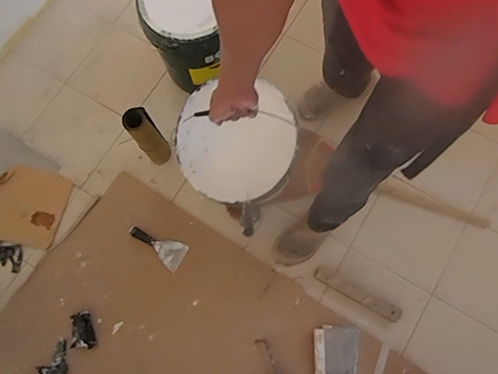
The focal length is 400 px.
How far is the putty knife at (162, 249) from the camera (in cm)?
138.8
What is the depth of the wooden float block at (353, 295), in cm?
132.9
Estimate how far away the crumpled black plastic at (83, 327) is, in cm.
130.4
